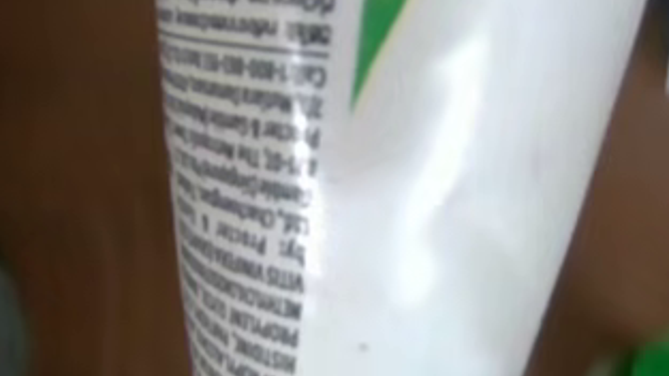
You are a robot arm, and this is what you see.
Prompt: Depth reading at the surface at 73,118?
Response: It's about 492 millimetres away.

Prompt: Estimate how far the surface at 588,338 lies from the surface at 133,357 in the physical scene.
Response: ~286 millimetres

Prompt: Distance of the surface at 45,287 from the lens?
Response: 450 millimetres.

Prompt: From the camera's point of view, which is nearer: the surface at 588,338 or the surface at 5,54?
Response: The closer one is the surface at 588,338.

